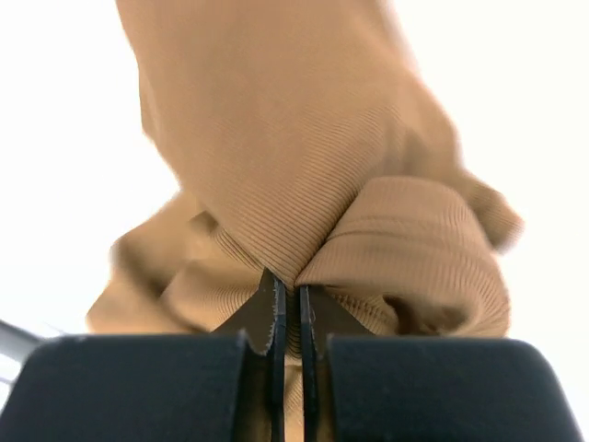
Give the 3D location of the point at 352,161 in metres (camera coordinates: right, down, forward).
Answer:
(0.021, -0.024, 0.137)

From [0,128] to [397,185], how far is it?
20.6 cm

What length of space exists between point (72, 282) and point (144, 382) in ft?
0.72

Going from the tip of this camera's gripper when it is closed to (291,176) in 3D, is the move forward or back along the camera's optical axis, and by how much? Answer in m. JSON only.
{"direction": "back", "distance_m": 0.020}

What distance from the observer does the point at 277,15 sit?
0.546 ft

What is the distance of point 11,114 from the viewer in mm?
187

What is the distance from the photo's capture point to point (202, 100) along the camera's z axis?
0.15 m

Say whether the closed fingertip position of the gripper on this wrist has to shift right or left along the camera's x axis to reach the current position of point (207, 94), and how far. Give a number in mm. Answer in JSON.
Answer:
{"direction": "left", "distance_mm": 37}

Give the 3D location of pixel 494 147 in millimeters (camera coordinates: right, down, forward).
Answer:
(115, -45, 210)

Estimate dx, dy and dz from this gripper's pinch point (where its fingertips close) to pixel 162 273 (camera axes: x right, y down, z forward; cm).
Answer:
(-7.0, 0.6, 4.1)

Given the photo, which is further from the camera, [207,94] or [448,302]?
[207,94]

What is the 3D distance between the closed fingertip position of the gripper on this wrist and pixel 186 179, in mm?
59

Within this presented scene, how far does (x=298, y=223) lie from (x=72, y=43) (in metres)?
0.16

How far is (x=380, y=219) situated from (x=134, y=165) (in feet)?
0.48

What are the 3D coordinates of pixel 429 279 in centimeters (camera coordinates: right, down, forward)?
(3.9, 1.6, 10.8)

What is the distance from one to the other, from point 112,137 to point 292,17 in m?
0.11

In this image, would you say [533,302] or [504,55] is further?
[533,302]

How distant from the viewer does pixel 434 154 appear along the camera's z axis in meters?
0.19

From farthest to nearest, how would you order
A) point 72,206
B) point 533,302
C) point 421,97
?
point 533,302 > point 72,206 > point 421,97

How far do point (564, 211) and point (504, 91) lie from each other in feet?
0.28

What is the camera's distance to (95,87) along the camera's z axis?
0.612 ft

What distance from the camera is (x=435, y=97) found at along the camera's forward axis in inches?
7.85

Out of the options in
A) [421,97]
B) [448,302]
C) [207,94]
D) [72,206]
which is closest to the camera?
[448,302]

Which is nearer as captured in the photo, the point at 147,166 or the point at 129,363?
the point at 129,363

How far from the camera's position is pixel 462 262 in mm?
113

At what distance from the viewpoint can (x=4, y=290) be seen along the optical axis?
21.3 centimetres

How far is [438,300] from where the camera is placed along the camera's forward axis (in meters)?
0.11
